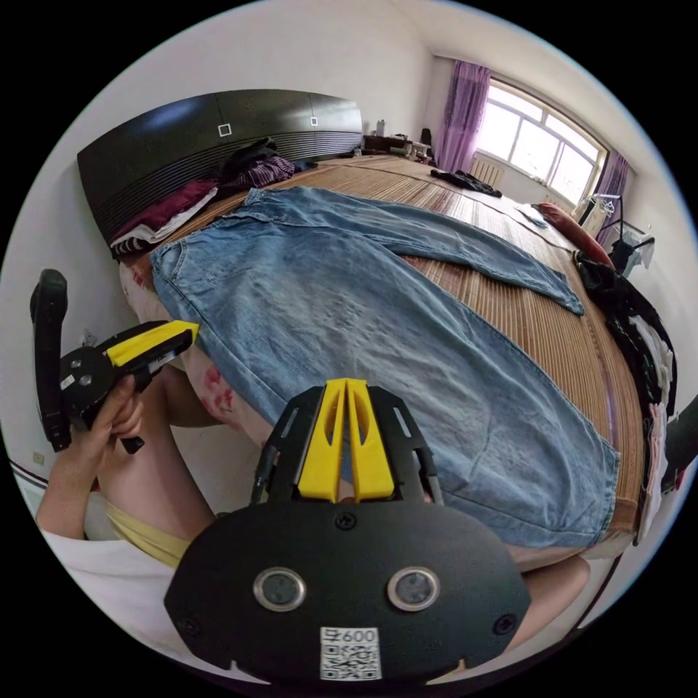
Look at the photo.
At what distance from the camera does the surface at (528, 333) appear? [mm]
313 mm
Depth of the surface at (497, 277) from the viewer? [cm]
38.7 cm
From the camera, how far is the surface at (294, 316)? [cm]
28.4 cm
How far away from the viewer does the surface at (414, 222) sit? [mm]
472 mm
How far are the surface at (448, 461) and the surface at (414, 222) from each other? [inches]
22.1 in
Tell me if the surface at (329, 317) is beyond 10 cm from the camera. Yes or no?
yes
